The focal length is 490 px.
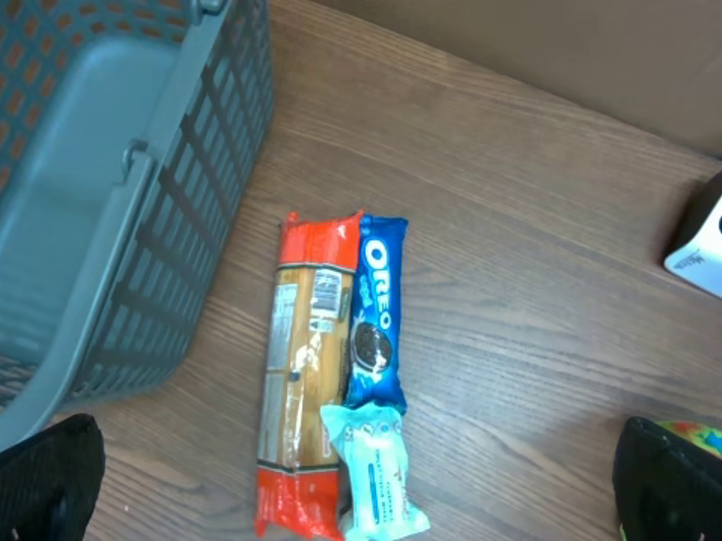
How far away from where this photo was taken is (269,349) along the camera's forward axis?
45.5 cm

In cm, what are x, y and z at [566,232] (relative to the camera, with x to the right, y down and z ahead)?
(21.8, -4.1, 52.4)

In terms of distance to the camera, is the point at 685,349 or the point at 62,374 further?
the point at 685,349

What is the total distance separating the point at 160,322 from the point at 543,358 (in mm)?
359

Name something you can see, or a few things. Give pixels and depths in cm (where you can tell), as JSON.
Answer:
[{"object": "blue Oreo pack", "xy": [373, 307], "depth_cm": 46.3}, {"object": "grey mesh basket", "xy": [21, 226]}, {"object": "orange cracker pack", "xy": [298, 377], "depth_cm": 42.9}, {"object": "teal packet", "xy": [373, 474], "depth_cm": 41.4}]

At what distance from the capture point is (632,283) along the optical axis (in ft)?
1.676

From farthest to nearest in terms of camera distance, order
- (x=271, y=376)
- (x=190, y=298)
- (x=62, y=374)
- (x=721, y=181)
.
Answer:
(x=721, y=181) > (x=271, y=376) > (x=190, y=298) > (x=62, y=374)

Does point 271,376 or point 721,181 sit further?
point 721,181

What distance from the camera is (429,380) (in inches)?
18.94

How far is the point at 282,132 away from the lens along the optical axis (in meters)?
0.548

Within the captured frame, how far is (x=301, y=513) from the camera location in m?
0.400

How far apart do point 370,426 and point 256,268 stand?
198 mm

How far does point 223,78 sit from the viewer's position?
0.322m

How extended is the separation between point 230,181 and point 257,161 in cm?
12.3

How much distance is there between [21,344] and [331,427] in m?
0.317

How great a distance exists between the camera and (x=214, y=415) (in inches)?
18.41

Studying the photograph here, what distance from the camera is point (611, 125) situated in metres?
0.559

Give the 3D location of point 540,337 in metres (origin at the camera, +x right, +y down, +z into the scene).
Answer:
(0.180, 0.067, 0.495)
